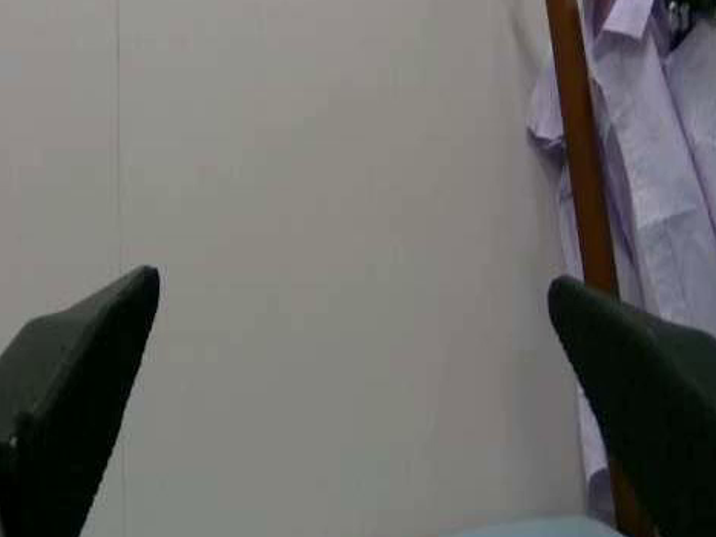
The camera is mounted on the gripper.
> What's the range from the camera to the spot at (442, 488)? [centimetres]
70.8 cm
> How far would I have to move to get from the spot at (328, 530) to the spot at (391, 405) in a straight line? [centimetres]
15.3 cm
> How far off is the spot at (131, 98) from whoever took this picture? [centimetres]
57.8 cm
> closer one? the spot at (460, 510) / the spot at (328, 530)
the spot at (328, 530)
